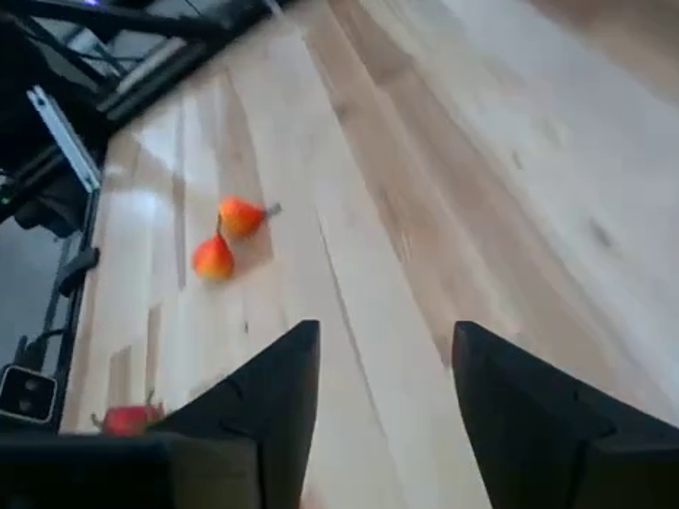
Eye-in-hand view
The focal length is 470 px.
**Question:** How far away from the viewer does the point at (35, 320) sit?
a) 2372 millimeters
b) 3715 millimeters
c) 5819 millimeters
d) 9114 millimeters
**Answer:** a

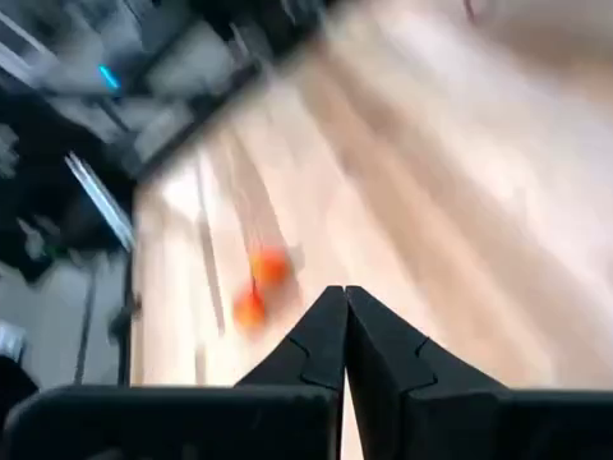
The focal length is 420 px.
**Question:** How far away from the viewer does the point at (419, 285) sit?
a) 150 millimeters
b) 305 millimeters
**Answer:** b

